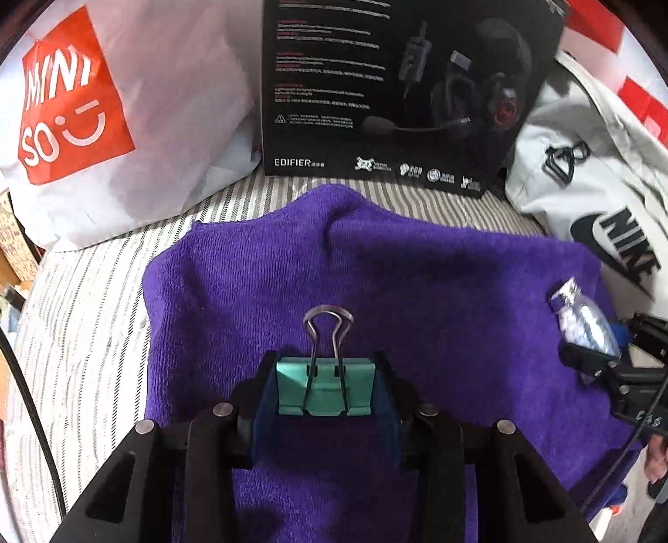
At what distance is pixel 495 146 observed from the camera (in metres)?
0.180

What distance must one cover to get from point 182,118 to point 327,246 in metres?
0.107

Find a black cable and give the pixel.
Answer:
(28, 402)

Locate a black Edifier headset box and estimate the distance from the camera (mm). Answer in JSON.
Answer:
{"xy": [394, 84], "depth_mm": 144}

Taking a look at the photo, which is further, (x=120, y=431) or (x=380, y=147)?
(x=380, y=147)

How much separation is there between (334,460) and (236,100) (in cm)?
21.2

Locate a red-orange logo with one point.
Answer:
(111, 110)

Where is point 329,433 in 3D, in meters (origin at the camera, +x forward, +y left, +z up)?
(0.104, 0.002, -0.073)

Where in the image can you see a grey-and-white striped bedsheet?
(89, 302)

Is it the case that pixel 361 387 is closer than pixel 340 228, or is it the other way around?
pixel 361 387

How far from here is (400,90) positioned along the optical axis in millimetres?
147

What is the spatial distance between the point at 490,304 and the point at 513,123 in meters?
0.151

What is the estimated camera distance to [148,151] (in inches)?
4.15

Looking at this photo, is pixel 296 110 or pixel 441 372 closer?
pixel 441 372

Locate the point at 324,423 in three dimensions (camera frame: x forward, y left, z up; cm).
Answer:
(10.7, 0.4, -6.9)

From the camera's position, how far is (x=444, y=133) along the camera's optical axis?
17.5cm

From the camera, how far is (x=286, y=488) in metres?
0.087

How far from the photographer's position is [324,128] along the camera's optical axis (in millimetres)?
173

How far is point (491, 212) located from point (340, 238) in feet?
0.602

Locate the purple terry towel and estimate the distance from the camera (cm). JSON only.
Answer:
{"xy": [416, 272], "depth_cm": 14.7}

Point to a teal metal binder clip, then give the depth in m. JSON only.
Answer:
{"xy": [327, 389], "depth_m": 0.104}

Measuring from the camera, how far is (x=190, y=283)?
0.110 m

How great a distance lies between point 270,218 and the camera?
5.22 inches
